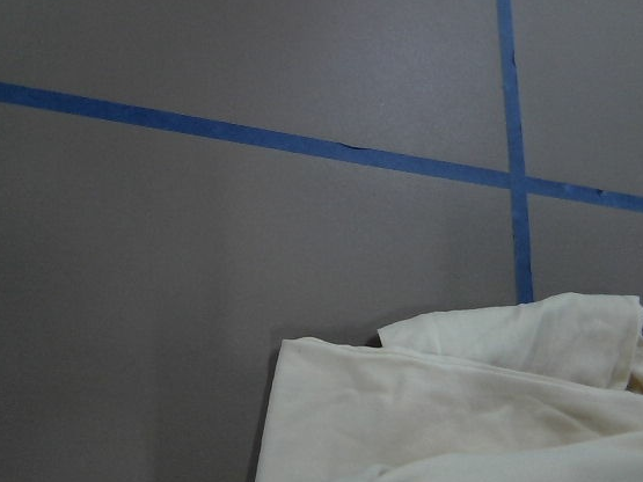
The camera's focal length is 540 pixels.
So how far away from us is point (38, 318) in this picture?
around 221 mm
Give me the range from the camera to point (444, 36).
around 319 mm
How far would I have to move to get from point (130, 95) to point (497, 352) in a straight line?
around 216 mm
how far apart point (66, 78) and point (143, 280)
around 107 mm
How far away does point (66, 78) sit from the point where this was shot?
around 254 mm
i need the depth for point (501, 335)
around 262 mm
